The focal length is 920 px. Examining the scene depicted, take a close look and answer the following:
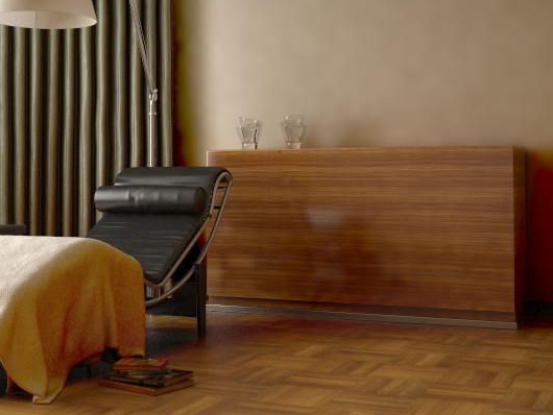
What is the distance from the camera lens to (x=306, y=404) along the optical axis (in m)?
3.06

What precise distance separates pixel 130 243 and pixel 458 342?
5.13 ft

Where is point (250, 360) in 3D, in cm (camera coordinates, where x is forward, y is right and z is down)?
(378, -10, 62)

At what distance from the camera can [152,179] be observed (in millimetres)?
4602

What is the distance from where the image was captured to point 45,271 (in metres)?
3.26

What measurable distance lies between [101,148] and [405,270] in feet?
6.25

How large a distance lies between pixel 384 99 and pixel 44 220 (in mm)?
2067

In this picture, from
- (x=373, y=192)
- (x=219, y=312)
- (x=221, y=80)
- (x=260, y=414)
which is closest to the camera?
(x=260, y=414)

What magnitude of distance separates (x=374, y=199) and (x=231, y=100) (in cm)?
126

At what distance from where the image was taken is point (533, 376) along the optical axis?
3473 millimetres

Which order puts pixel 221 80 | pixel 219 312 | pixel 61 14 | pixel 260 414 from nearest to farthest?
pixel 260 414
pixel 61 14
pixel 219 312
pixel 221 80

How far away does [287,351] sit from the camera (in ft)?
13.0

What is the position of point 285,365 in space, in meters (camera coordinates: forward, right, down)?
(3.68, 0.03, 0.62)

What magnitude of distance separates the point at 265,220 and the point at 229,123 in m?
0.84

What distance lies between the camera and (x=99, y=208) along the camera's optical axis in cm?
454

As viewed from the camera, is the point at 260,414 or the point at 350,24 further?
the point at 350,24

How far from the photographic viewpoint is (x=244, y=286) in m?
5.08

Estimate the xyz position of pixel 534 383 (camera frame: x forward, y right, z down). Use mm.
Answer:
(3369, 929, 630)

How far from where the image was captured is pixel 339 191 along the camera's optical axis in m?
4.85

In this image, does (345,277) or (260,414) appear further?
(345,277)

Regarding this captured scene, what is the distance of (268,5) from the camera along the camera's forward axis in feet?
17.9

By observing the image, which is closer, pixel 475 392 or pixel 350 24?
pixel 475 392

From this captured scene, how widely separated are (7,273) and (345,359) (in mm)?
1403
